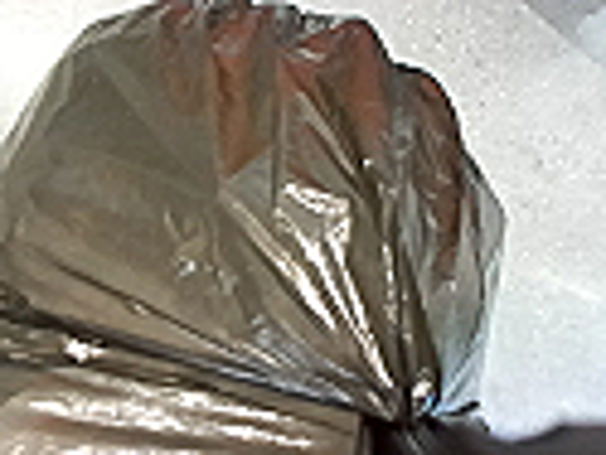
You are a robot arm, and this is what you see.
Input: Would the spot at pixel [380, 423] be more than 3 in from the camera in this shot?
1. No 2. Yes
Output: 2. Yes
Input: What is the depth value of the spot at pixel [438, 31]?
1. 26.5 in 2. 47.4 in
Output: 1. 26.5 in
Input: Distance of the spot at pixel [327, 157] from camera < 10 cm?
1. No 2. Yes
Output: 1. No
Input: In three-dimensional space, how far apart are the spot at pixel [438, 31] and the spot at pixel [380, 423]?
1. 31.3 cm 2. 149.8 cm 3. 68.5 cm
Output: 3. 68.5 cm
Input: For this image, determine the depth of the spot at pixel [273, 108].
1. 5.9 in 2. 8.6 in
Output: 1. 5.9 in
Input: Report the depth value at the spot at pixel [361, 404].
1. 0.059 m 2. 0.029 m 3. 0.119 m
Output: 3. 0.119 m
